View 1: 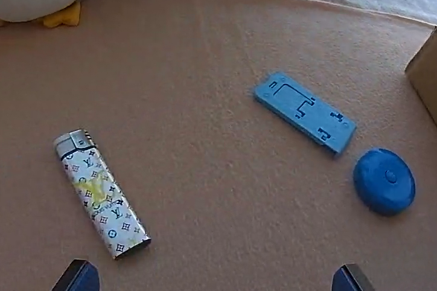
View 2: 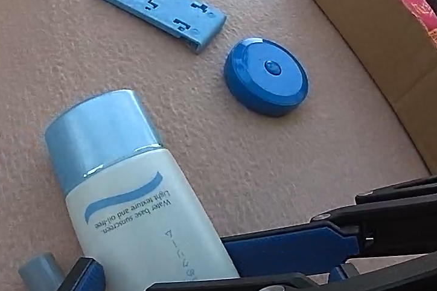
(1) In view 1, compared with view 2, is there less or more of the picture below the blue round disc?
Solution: less
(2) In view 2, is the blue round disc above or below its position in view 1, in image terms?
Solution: above
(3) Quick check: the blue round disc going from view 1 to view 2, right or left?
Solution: left
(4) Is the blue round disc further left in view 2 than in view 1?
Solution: yes
